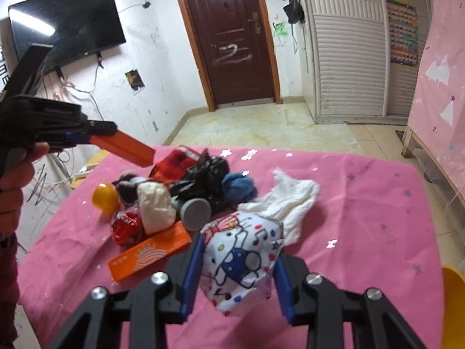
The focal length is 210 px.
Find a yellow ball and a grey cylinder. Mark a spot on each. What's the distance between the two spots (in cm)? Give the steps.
Yellow ball: pixel (105, 198), depth ≈ 24.4 cm
Grey cylinder: pixel (195, 213), depth ≈ 20.5 cm
Gap in the image plane ≈ 13.9 cm
Depth gap = 24.4 - 20.5 = 3.9 cm
Total distance = √(gap in the image plane² + depth gap²) = √(13.9² + 3.9²) = 14.4 cm
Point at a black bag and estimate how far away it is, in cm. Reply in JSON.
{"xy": [204, 174], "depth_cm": 21.6}
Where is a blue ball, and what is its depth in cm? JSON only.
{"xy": [237, 186], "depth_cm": 20.8}
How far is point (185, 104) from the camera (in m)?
2.447
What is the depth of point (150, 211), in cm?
18.0
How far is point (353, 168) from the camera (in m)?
0.225
